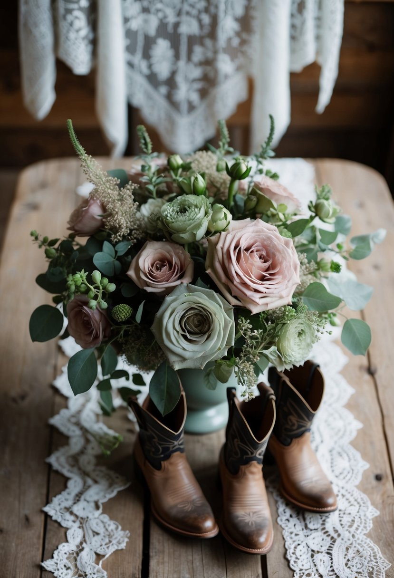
Longest side of the brown leather cowboy boot at (246,472) — how long? Answer in mm. Roughly is fine.
180 mm
Longest side of the wedding bouquet at (197,271) — how long? Answer in mm. Roughly is fine.
352 mm
Whats the length of the boot shaft at (248,428)
Answer in mm. Roughly is fine.
100 mm
